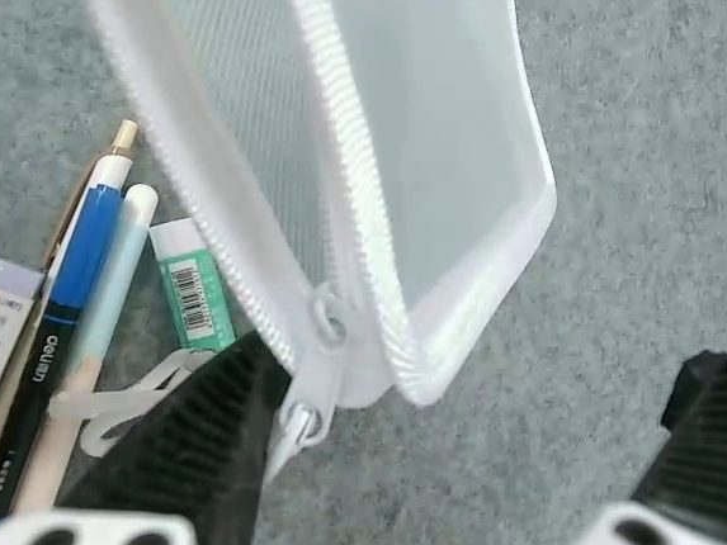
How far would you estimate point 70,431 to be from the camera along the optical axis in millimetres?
191

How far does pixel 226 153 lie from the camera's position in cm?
10.3

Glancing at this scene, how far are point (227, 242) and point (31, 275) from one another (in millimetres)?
110

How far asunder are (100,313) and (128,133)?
0.063 m

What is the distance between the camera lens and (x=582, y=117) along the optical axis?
0.971 feet

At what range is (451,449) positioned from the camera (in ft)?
0.870

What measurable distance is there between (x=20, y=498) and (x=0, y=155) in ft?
0.366

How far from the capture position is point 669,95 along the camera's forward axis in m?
0.323

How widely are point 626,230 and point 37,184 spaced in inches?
10.88

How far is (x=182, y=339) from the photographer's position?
0.202 meters

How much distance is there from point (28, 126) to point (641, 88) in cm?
29.4

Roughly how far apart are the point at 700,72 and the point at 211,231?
338 millimetres

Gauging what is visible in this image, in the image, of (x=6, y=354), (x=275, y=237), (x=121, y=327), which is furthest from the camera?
(x=121, y=327)

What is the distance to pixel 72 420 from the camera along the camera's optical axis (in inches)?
7.51

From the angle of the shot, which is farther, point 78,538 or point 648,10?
point 648,10

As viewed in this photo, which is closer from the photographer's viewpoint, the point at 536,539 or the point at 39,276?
the point at 39,276

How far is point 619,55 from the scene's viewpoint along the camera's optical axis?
1.004 ft

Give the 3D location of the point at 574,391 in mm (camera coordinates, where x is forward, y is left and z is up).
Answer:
(297, -106, -60)

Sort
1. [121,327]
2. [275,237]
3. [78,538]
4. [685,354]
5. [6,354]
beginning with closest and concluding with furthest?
[78,538] → [275,237] → [6,354] → [121,327] → [685,354]

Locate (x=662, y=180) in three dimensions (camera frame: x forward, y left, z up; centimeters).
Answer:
(32.2, -16.5, 5.1)

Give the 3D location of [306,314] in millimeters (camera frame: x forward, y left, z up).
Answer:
(108, 11, -8)

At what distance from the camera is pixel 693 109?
332mm

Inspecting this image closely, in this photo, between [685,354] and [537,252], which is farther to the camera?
[685,354]
